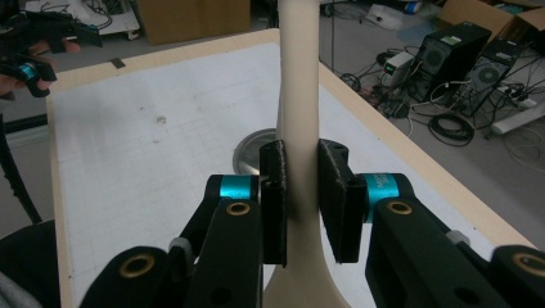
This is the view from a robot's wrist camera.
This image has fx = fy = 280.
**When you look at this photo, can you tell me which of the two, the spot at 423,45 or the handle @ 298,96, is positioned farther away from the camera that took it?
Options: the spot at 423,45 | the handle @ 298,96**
the spot at 423,45

